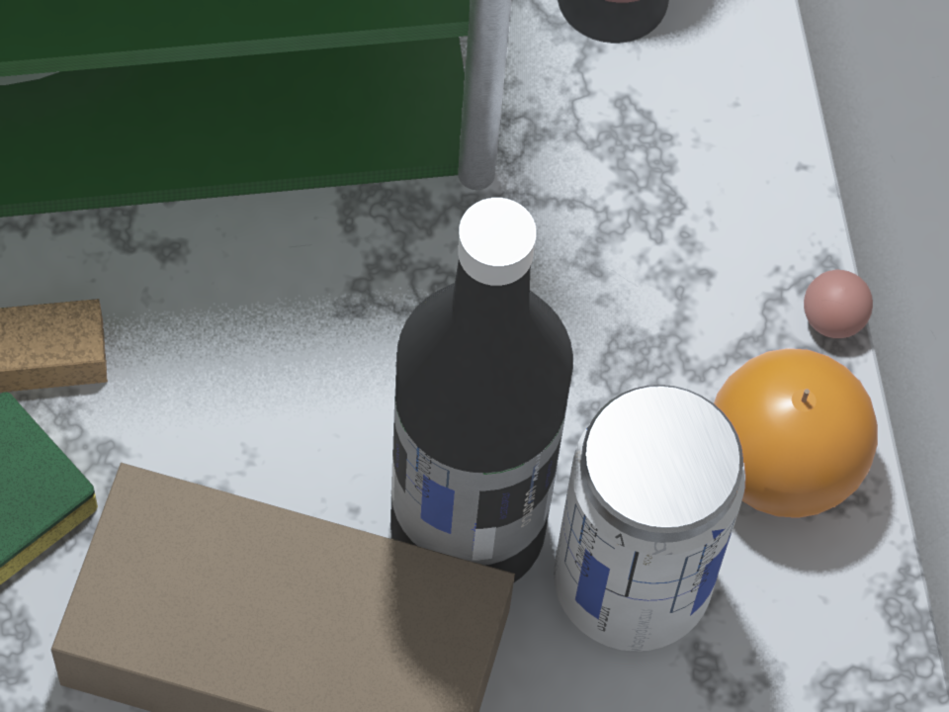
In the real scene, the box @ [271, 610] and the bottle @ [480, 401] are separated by 0.18 meters, point to point.
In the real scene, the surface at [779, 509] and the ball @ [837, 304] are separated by 0.12 meters, point to point.
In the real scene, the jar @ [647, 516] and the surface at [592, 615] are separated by 0.12 meters, point to point.
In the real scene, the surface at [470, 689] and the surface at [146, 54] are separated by 0.33 meters, point to point.
